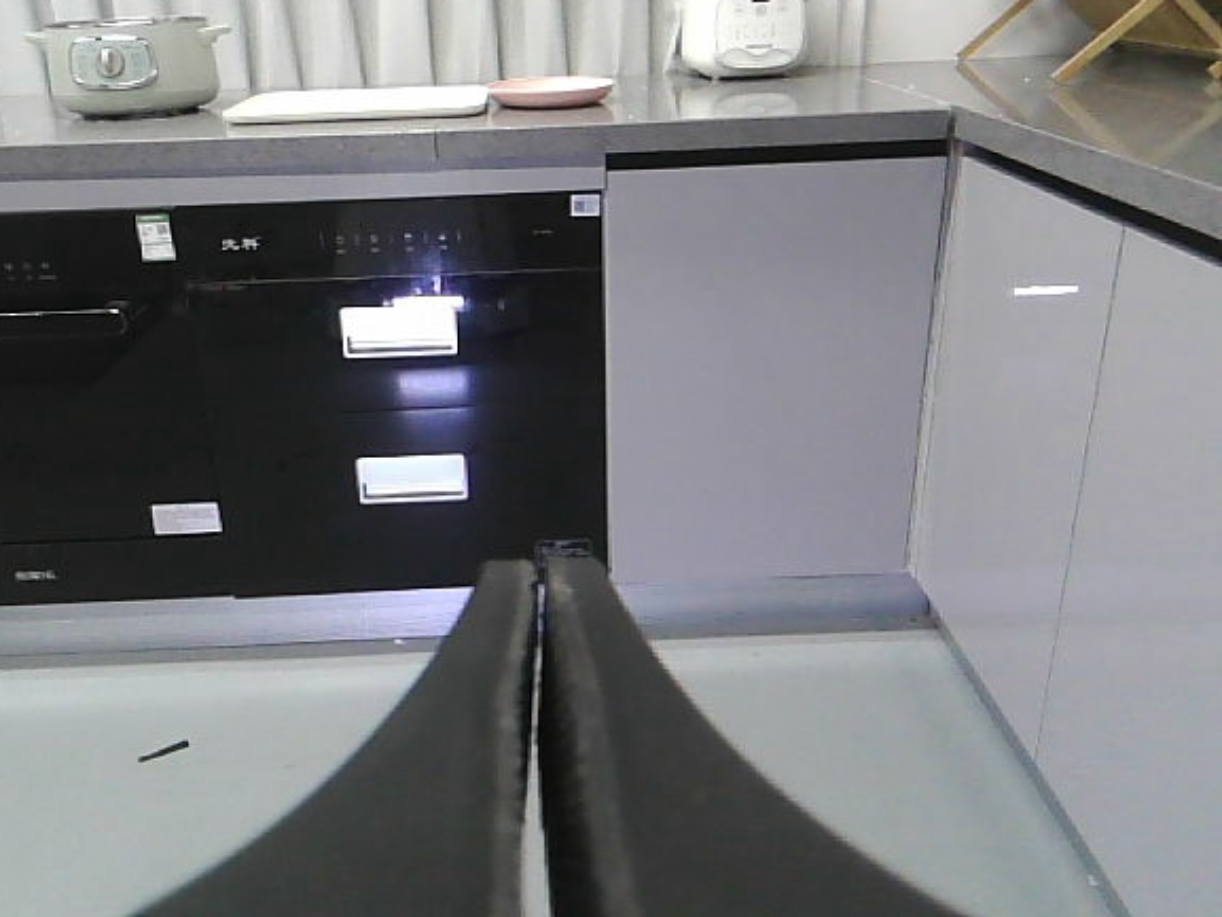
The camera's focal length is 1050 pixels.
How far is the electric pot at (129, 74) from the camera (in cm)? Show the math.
Physical span ≈ 13.7 cm
Opposite edges: (127, 17), (131, 114)
Span in pixels = √((131 − 127)² + (114 − 17)²) = 97 px
Distance = focal length × physical span / span in pixels = 1050 × 13.7 / 97 = 148.3 cm
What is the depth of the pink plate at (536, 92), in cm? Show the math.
Physical span ≈ 18.0 cm
Opposite edges: (490, 92), (608, 92)
Span in pixels = 608 − 490 = 118 px
Distance = focal length × physical span / span in pixels = 1050 × 18.0 / 118 = 160.2 cm
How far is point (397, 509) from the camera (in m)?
1.609
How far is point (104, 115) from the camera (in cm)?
158.4
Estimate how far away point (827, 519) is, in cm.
162.3
